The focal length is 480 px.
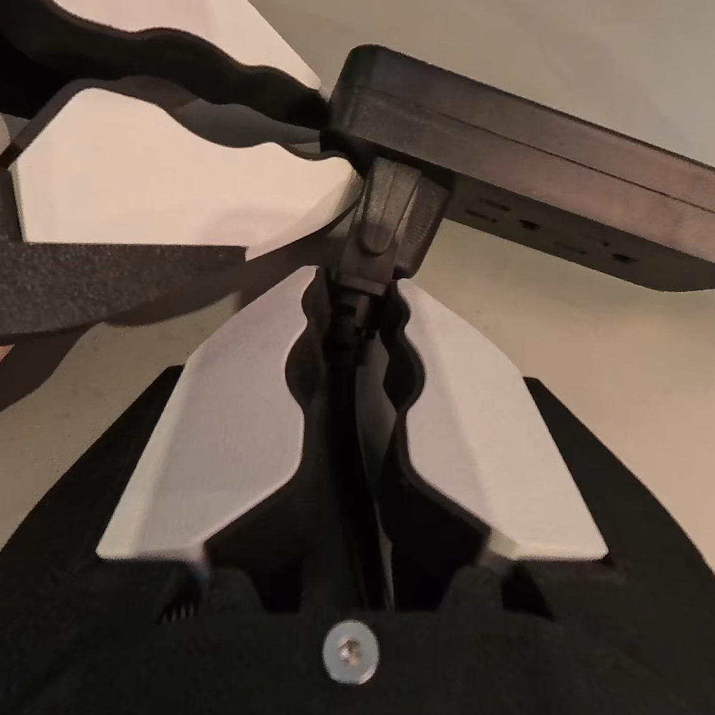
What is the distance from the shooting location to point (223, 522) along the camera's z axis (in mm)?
69

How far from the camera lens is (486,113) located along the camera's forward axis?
0.11m

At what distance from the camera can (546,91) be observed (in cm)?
16.3

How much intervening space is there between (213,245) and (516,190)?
2.86 inches

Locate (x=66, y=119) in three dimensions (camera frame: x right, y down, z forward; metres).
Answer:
(-0.047, -0.039, 0.075)

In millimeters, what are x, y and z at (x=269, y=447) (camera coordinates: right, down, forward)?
(-14, 14, 81)

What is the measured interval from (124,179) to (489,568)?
8.4 centimetres

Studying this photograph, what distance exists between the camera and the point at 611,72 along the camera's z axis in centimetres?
16.6

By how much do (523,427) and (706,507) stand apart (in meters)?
0.10

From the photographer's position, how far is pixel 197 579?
2.59 inches

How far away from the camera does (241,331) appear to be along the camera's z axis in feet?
0.35

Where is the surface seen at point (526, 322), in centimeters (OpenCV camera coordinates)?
(5.3, -1.2, 15.1)

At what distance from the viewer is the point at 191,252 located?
0.09 metres

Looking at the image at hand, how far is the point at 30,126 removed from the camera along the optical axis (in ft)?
0.24

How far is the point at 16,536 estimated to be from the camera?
0.224ft
